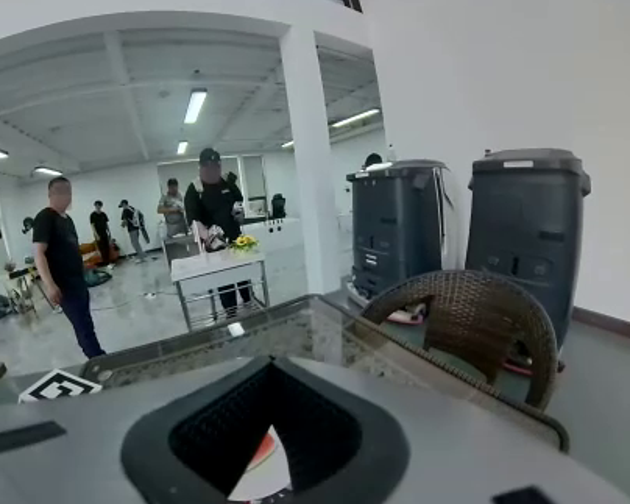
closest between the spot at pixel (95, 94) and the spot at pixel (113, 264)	spot at pixel (95, 94)
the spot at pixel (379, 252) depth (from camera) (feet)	5
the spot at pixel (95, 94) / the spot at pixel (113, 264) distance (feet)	11
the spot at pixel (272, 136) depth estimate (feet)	14
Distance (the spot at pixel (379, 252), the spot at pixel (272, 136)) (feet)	13
